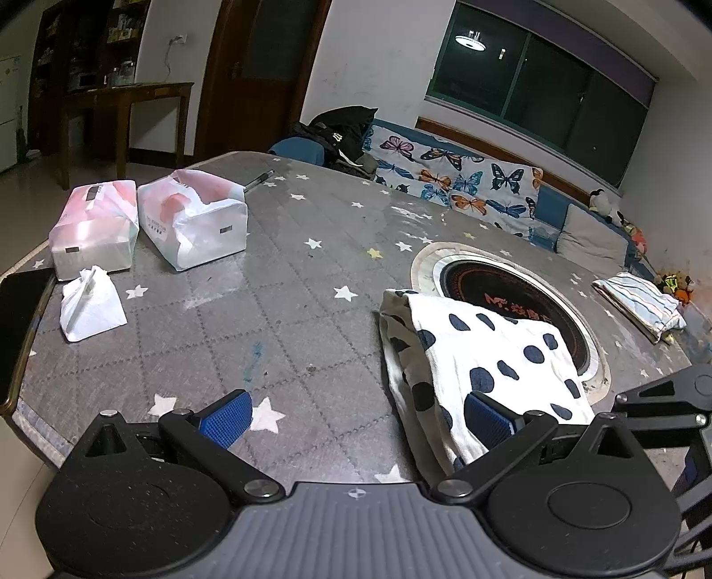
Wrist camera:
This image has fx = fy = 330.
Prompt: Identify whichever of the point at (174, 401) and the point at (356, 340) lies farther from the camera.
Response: the point at (356, 340)

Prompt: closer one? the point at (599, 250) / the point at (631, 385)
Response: the point at (631, 385)

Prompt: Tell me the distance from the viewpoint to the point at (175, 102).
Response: 1.94 m

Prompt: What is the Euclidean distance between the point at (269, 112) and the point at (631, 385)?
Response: 2.55 m

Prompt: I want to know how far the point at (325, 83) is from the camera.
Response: 1.82 m

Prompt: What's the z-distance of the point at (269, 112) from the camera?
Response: 2.06 m

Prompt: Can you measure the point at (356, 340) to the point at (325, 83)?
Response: 2.19 m

